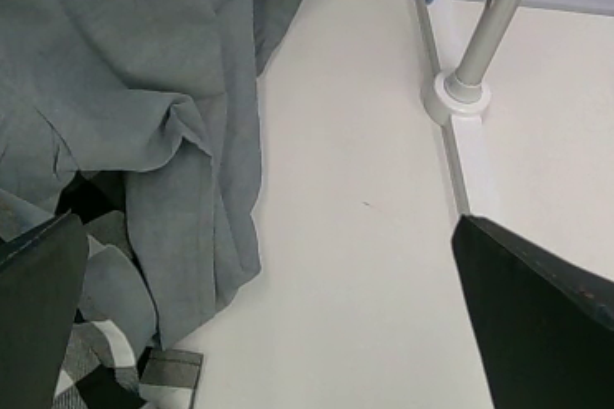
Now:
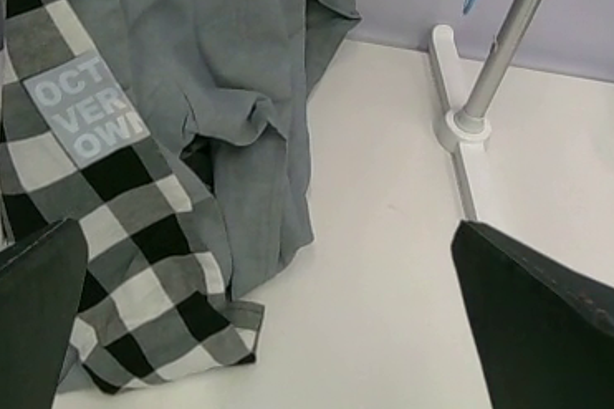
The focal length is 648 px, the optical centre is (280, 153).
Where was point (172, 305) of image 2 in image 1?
[72, 383]
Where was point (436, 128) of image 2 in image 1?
[424, 95]
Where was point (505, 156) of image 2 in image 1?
[509, 126]
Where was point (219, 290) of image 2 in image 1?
[128, 363]
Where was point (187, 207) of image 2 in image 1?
hidden
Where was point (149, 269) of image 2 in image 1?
hidden
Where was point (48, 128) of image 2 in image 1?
out of view
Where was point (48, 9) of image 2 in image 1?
out of view
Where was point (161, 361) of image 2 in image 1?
out of view
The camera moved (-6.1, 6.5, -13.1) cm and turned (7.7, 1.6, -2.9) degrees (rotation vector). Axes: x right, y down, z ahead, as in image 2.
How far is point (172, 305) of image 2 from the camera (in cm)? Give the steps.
In image 1: (72, 383)
Lens distortion: small
Without the rotation = (72, 383) rotated by (-7.7, -1.6, 2.9) degrees = (24, 477)
Shift in y = 477 - 305 = 172 px
Pixels from centre = 477 - 153 = 324 px
Depth = (focal length · move down - pixels from centre · move ahead) / shift = (648 · 6.5 - 324 · (-13.1)) / 172 = (4212 - (-4244.4)) / 172 = 8456.4 / 172 = 49.2 cm
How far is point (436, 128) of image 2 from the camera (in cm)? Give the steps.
In image 1: (424, 95)
Lens distortion: small
Without the rotation = (424, 95) rotated by (-7.7, -1.6, 2.9) degrees = (405, 189)
Shift in y = 189 - 128 = 61 px
Pixels from centre = 189 - 153 = 36 px
Depth = (focal length · move down - pixels from centre · move ahead) / shift = (648 · 6.5 - 36 · (-13.1)) / 61 = (4212 - (-471.6)) / 61 = 4683.6 / 61 = 76.8 cm
